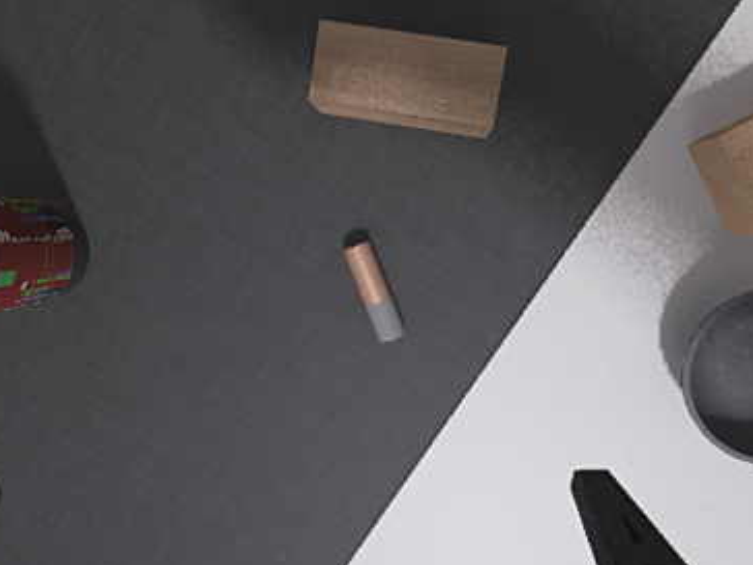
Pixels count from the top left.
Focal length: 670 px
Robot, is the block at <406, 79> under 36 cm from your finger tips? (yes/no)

Yes

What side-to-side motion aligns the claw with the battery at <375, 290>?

2.1 cm right

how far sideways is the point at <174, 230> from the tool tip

8.3 cm left

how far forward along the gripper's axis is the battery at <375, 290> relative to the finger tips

20.3 cm

